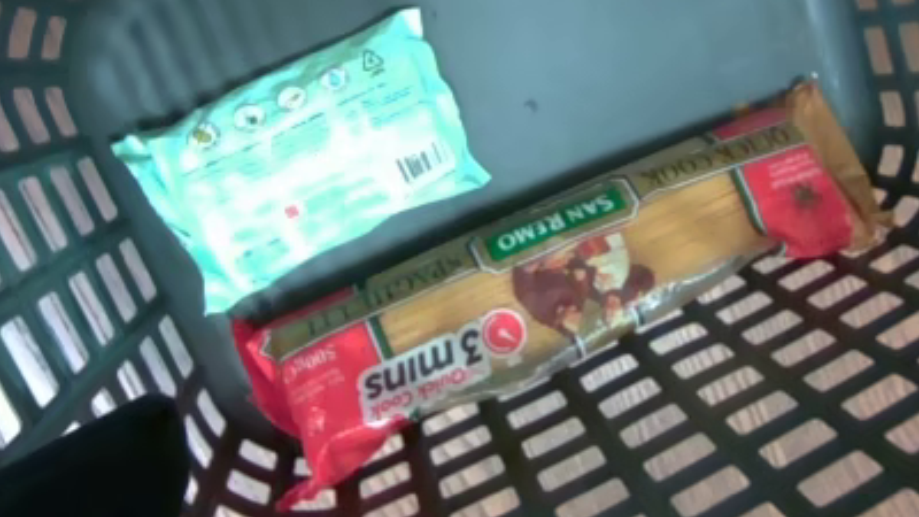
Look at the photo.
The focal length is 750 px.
**Question:** my fingertips and the pasta packet near (465, 322): how far apart (cm)?
**Answer:** 22.7 cm.

**Question:** Along the viewing direction, how far away is the teal packet near (327, 148) (cm)?
**Answer:** 31.4 cm.

**Question:** Measure the sideways offset of the teal packet near (327, 148) from the jaws. I need it in cm.
**Answer:** 10.1 cm left.

